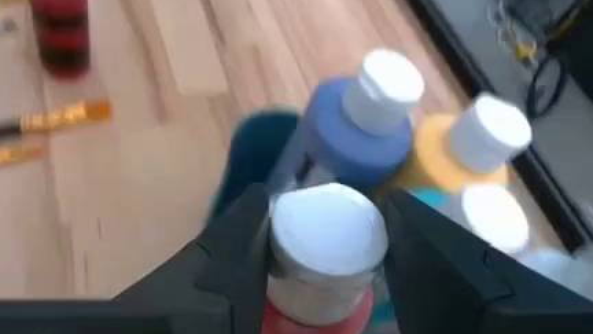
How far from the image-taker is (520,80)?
207.4cm

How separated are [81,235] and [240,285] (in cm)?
23.5

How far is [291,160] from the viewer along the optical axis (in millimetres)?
206

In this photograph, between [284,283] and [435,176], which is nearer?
[284,283]

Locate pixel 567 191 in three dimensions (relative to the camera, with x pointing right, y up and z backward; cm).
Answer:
(24.4, -2.2, -40.0)

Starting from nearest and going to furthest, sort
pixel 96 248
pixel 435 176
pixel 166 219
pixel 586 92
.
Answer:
pixel 435 176 < pixel 96 248 < pixel 166 219 < pixel 586 92

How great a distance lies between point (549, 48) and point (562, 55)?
6.6 cm

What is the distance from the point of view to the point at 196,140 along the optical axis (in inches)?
12.79

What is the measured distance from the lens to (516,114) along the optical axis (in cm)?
18.5

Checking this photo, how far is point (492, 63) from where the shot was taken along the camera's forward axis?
6.784ft

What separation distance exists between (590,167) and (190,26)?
1.987 m

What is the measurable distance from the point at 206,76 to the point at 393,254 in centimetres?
29.7

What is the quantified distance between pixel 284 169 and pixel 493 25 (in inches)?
94.34

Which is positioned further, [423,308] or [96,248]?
[96,248]

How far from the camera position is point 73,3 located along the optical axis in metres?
0.266

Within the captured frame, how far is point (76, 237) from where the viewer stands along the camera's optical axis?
0.861 feet

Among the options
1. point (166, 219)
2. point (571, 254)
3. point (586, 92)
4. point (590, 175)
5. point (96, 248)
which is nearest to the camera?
point (96, 248)

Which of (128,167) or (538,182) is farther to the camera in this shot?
(538,182)

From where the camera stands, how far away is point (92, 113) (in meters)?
0.307

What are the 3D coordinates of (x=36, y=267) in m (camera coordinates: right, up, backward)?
(-0.146, -0.056, -0.247)

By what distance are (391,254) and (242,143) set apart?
16.8cm

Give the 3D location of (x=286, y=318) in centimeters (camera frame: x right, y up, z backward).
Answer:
(-0.2, -3.3, -9.9)

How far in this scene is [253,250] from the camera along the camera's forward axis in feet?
0.238
